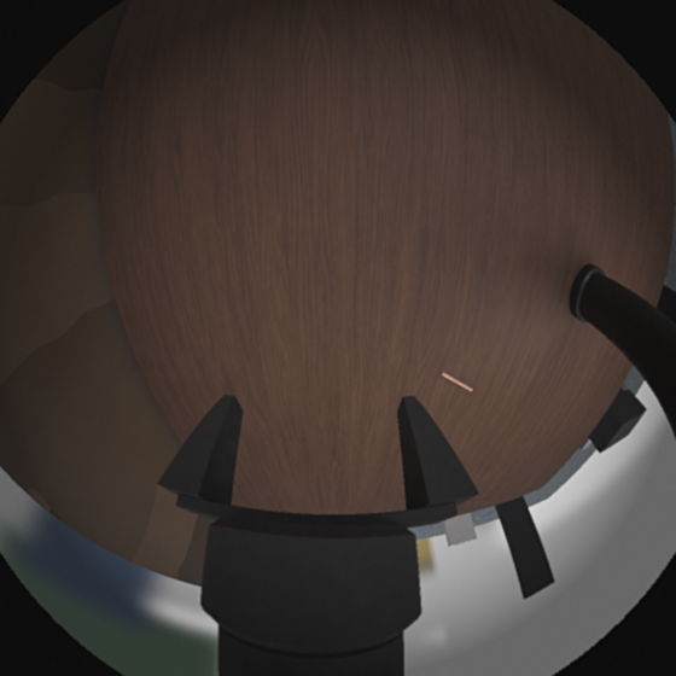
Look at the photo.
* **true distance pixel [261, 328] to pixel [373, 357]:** 13 cm
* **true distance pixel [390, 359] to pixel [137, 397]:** 42 cm
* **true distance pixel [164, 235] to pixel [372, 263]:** 23 cm
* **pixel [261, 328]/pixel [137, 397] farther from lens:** Pixel [137, 397]
